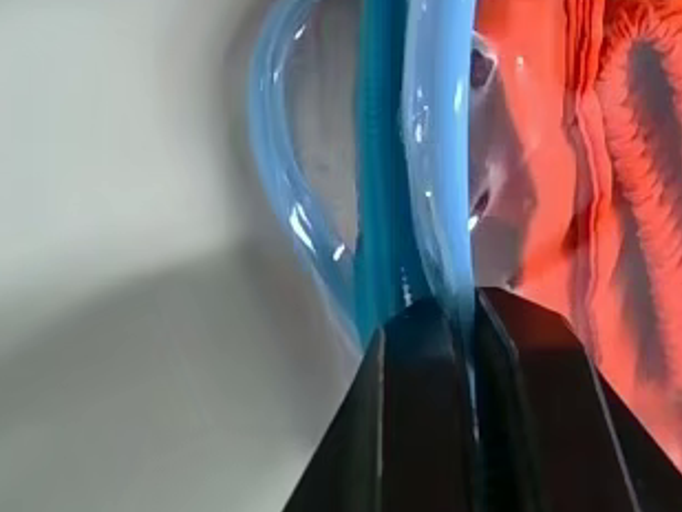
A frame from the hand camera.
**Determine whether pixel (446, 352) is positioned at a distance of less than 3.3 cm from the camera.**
No

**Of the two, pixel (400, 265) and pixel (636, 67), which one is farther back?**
Pixel (636, 67) is the more distant one.

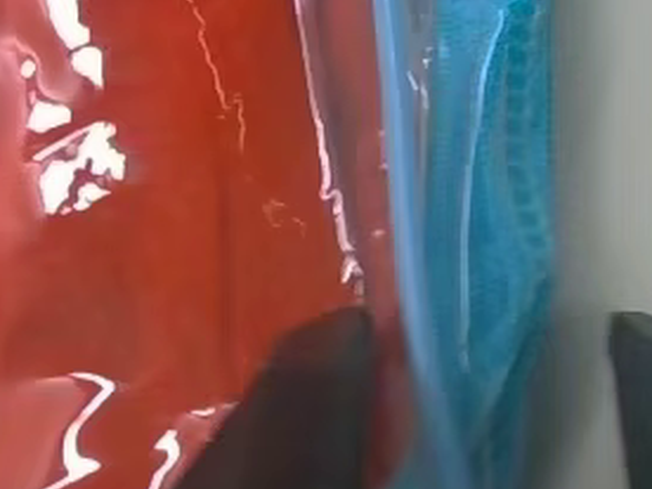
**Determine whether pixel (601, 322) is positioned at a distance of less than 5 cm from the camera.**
No

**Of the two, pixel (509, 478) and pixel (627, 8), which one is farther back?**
Pixel (627, 8) is the more distant one.

